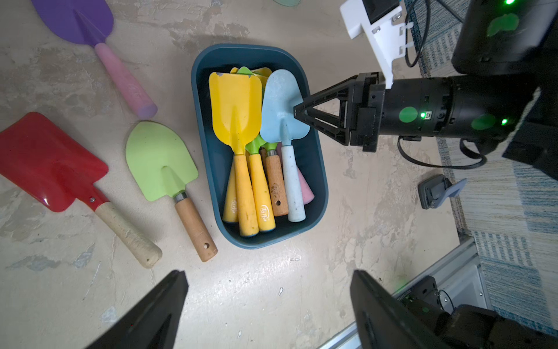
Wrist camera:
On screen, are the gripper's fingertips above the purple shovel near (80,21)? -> no
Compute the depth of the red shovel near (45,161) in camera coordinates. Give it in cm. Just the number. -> 21.0
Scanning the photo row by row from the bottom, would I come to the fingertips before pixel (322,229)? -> yes
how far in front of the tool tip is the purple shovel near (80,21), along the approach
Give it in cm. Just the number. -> 22.8
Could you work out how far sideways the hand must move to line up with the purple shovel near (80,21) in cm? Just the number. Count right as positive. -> -23.2
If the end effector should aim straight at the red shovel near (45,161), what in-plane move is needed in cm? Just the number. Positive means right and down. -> [-24.2, 0.0]
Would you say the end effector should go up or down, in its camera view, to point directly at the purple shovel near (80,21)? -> up
